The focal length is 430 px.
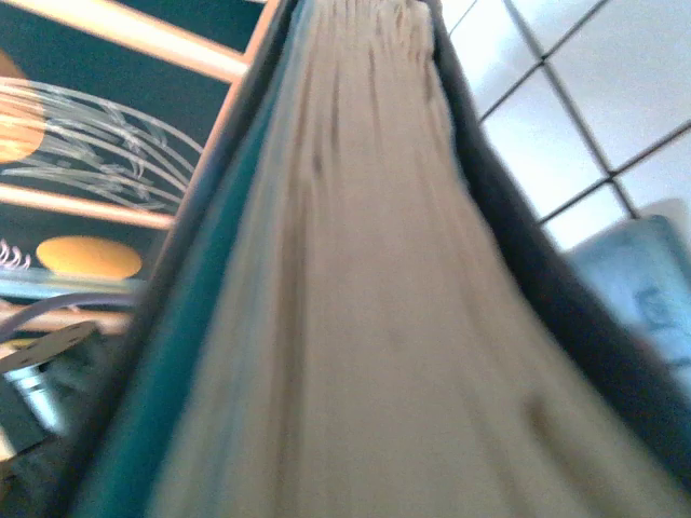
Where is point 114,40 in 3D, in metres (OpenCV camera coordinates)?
(-0.254, -0.246, 0.466)

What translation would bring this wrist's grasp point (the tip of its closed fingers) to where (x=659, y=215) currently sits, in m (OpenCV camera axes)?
(0.153, -0.058, 0.116)

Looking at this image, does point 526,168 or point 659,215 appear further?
point 526,168

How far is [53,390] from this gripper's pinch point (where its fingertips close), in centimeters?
24.6

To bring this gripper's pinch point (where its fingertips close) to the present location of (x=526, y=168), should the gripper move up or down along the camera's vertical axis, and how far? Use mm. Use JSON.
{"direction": "up", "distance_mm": 97}

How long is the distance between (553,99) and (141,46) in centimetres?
43.9

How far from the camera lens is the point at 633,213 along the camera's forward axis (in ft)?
0.721

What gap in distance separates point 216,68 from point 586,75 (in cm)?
41.5

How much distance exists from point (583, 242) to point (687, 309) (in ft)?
0.204

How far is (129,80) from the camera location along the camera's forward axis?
1.670ft

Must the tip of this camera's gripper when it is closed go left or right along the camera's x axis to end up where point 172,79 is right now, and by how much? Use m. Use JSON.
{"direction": "left", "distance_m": 0.213}

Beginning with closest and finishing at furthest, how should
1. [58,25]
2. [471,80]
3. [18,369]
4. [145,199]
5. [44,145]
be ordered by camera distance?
[18,369], [471,80], [58,25], [44,145], [145,199]

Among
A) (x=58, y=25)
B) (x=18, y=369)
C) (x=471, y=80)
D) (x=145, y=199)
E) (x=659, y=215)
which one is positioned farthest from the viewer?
(x=145, y=199)

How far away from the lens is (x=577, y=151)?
251 millimetres

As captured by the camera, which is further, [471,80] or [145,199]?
[145,199]

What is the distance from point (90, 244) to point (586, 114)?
818 mm

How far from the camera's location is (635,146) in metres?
0.223

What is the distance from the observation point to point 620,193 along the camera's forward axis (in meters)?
0.227

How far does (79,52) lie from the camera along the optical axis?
47.1 centimetres

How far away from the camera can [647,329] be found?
8.06 inches

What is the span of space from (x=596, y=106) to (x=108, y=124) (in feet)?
1.857

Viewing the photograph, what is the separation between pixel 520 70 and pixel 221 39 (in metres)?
0.344

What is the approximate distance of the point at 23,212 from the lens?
2.242 ft

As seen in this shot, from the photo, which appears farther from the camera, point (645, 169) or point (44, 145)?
point (44, 145)

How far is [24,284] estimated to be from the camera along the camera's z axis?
2.697 ft

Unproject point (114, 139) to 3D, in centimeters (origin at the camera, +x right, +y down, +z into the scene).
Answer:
(-31.8, -17.1, 58.4)

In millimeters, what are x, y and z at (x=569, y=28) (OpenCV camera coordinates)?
(142, -148, 266)
